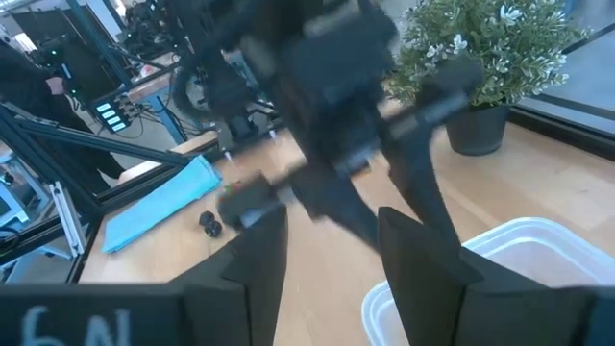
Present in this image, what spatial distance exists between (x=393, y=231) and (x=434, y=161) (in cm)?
39.0

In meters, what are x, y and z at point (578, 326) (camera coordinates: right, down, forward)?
(0.034, 0.019, 0.038)

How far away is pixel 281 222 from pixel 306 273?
29.3cm

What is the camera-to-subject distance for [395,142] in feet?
0.627

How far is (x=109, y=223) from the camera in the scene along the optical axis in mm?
598

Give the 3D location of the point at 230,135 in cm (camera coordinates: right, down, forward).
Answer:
(-17.3, -8.3, 70.3)

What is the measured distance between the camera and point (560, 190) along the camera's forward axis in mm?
337

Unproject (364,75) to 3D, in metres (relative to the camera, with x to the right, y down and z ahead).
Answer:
(0.028, -0.046, 0.149)

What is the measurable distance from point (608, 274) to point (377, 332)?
160mm

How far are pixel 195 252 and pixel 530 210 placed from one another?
1.427ft

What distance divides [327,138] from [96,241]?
59.4 cm

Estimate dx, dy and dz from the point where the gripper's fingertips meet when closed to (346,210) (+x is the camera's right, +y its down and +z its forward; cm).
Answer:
(1.3, 0.5, 7.8)

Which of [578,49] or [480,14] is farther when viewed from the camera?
[578,49]

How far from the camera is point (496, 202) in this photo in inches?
13.95

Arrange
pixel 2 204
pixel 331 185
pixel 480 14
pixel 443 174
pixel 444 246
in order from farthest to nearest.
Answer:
1. pixel 2 204
2. pixel 443 174
3. pixel 480 14
4. pixel 331 185
5. pixel 444 246

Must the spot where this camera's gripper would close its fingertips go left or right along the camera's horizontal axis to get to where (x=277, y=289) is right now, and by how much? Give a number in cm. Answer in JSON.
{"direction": "left", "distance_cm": 1.9}

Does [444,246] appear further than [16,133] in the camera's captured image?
No

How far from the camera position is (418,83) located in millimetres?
360

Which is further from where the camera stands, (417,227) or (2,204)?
(2,204)

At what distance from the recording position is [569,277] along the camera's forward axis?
0.756 ft

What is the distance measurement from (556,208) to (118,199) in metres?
0.740

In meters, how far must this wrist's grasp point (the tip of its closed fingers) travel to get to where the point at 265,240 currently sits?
0.039

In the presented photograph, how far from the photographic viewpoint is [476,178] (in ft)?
1.292

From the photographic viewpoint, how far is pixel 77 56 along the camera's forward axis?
1.754 metres

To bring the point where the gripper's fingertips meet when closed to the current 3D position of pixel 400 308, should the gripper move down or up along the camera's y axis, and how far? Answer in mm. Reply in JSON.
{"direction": "down", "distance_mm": 21}

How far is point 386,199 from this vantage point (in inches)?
16.31

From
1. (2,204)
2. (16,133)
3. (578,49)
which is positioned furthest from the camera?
(578,49)
